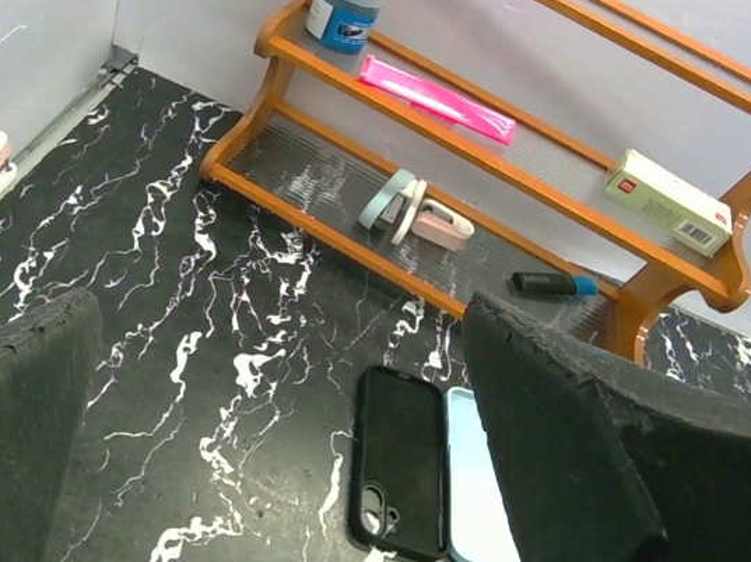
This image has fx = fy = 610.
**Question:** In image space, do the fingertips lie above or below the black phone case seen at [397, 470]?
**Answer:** In the 2D image, the fingertips are above the black phone case seen at [397, 470].

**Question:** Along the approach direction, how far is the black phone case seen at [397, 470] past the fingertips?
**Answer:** The black phone case seen at [397, 470] is 77 mm ahead.

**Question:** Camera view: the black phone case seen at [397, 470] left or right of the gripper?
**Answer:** Right, that's it.

